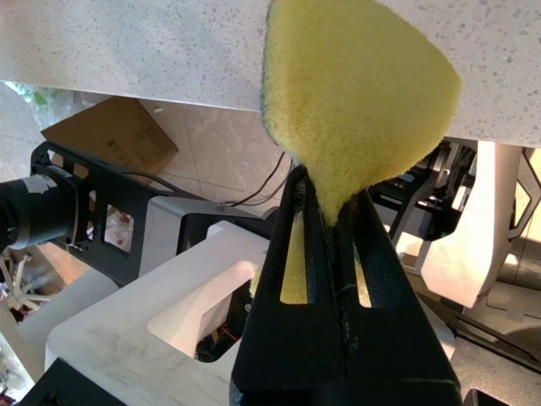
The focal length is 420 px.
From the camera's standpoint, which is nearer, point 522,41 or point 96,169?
point 522,41

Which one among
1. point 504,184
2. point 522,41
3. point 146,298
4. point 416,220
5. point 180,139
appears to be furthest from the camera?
point 180,139

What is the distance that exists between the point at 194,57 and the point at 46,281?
11.497 feet

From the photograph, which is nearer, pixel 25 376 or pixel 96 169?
pixel 96 169

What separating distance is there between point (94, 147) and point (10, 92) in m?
0.937

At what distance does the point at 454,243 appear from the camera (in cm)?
103.5

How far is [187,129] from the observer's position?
1671 mm

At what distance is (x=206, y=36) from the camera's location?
334 mm

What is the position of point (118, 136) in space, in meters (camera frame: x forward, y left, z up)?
(1.595, 0.569, 0.248)

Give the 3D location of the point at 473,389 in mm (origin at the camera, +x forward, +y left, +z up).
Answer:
(384, -187, -172)

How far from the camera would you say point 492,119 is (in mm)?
257

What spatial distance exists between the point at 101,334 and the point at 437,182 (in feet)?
3.091

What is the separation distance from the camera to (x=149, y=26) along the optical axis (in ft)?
1.179

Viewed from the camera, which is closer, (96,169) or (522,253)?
(96,169)

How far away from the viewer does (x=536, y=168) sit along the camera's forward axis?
1.067 metres

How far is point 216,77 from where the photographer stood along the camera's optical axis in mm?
351

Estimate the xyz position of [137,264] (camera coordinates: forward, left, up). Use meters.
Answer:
(0.547, 0.170, -0.079)

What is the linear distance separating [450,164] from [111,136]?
1179 millimetres

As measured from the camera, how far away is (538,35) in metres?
0.221

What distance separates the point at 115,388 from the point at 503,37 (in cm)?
29.8

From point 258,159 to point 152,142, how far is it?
45.2 cm

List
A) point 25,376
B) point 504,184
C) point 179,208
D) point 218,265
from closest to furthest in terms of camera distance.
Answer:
point 218,265 < point 179,208 < point 504,184 < point 25,376

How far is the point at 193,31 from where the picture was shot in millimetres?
339
